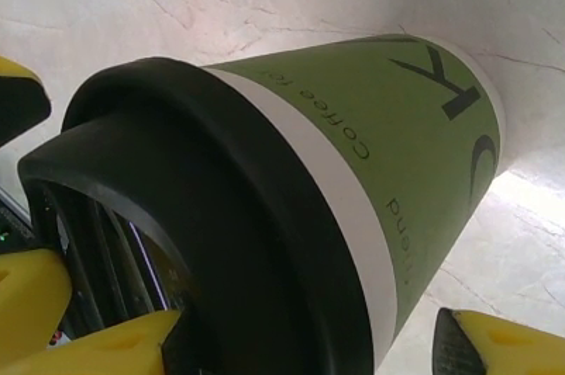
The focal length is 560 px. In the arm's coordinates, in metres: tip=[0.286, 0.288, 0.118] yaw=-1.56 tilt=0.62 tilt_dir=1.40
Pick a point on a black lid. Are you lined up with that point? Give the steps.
Black lid: pixel (216, 228)
Spot straight below the gripper: (316, 338)
Offset right in the picture ≈ -0.011 m
Offset up in the picture ≈ 0.022 m
Picture right, in the arm's axes = (cos(yaw), sin(yaw)) = (cos(-1.56), sin(-1.56)) = (0.011, -1.000)
Picture up, in the arm's axes = (-sin(yaw), cos(yaw)) = (1.000, 0.011)
Move = offset right × picture right + offset up × picture up = -0.011 × (0.011, -1.000) + 0.022 × (1.000, 0.011) = (0.022, 0.011) m
New position = tip + move = (0.286, 0.288) + (0.022, 0.011) = (0.308, 0.299) m
Length of the move = √(0.022² + 0.011²) = 0.025 m
Lined up (within 0.02 m)? 0.025 ≥ 0.02, so no
